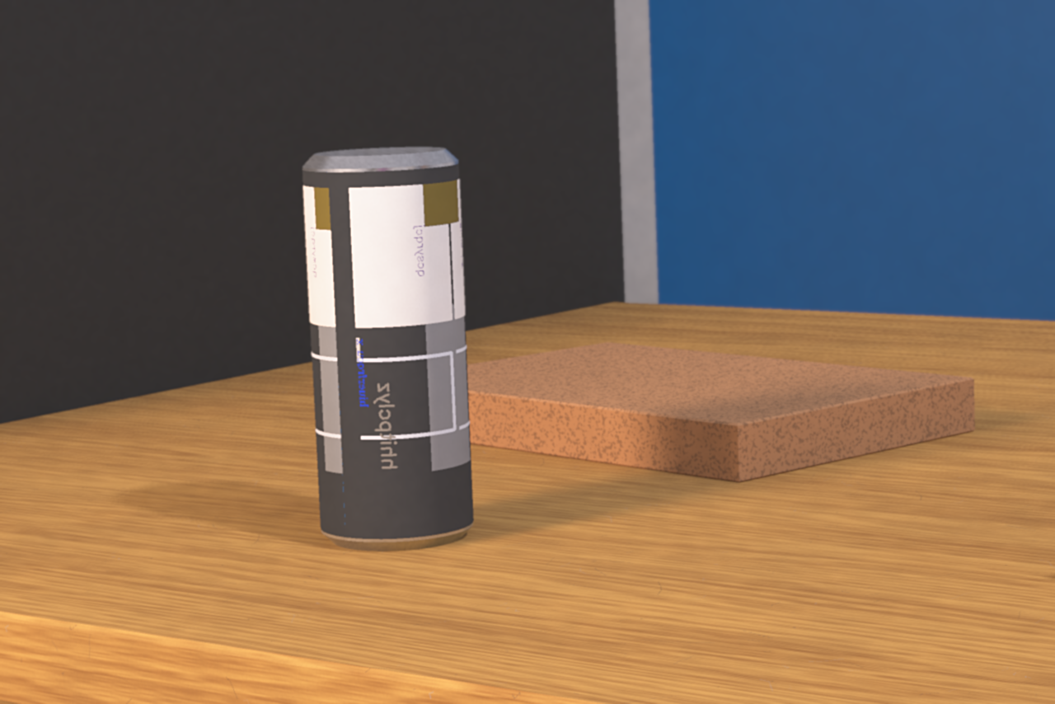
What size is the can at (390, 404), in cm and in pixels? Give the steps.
Real size ≈ 13.5 cm
Edge pixels: (379, 149), (397, 550)
Size in pixels = √((397 − 379)² + (550 − 149)²) = 401 px
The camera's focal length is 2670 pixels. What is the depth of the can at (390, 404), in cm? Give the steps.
Distance = focal length × real size / size in pixels = 2670 × 13.5 / 401 = 89.9 cm
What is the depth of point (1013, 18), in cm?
234.4
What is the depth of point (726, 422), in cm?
100.8
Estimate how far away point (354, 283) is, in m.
0.89
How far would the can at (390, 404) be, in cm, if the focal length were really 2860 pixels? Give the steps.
Distance = focal length × real size / size in pixels = 2860 × 13.5 / 401 = 96.3 cm
